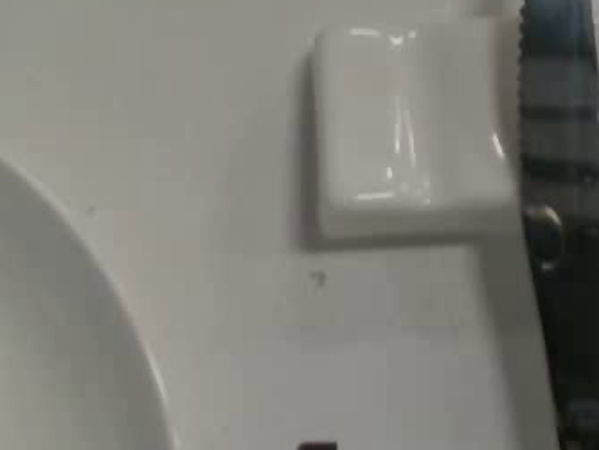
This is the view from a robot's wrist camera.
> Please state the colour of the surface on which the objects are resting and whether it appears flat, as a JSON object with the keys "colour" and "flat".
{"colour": "white", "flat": true}
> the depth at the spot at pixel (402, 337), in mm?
218
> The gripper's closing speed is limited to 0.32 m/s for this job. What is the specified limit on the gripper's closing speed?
0.32 m/s
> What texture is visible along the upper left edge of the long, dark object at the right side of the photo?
The edge has a row of small, serrated teeth.
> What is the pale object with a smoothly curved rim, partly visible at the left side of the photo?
A plate
